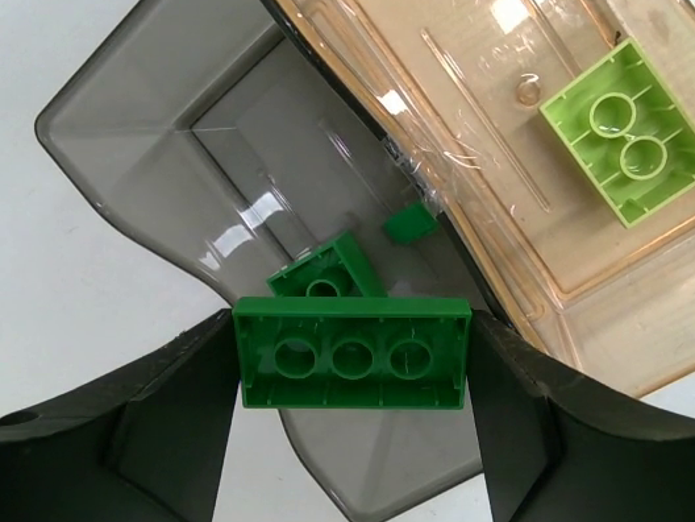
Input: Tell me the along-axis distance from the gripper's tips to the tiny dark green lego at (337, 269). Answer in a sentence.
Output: Along where the gripper points, the separation between its tips and the tiny dark green lego at (337, 269) is 3.5 cm.
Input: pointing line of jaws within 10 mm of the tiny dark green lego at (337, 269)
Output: Nope.
